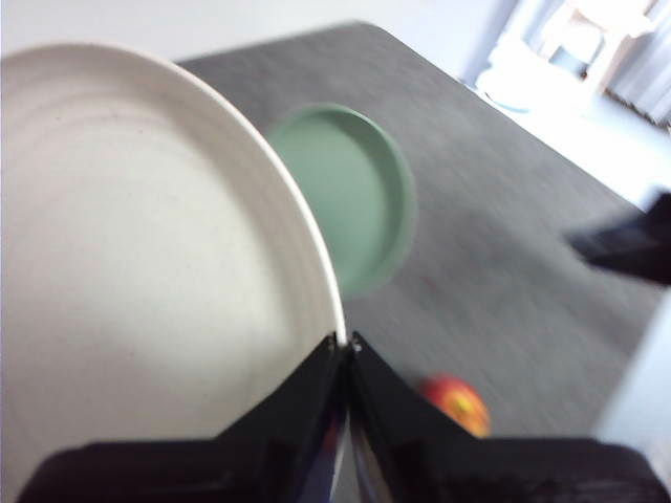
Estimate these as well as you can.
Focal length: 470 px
camera range to the spot at pixel 328,85 ... 82.9 cm.
the spot at pixel 283,205 depth value ... 14.5 cm.
3D distance between the spot at pixel 328,85 and the spot at pixel 241,283 ... 73.4 cm.
the spot at pixel 241,283 z distance from camera ... 16.0 cm.
the spot at pixel 360,124 z-depth ... 46.2 cm.
3D dist the spot at pixel 360,124 to the spot at pixel 476,381 ... 30.4 cm.
est. distance the spot at pixel 535,417 to the spot at pixel 283,205 ... 47.2 cm.
